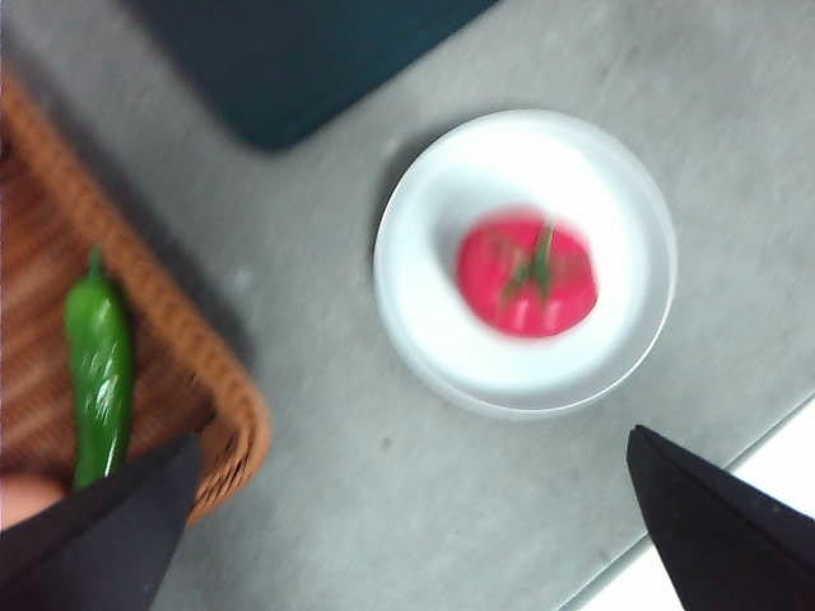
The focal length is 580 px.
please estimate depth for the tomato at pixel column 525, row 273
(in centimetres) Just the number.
31.9

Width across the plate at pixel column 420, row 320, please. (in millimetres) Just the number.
190

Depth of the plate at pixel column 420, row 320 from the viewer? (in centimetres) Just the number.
36.7

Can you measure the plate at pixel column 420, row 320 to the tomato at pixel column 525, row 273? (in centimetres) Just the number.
8.0

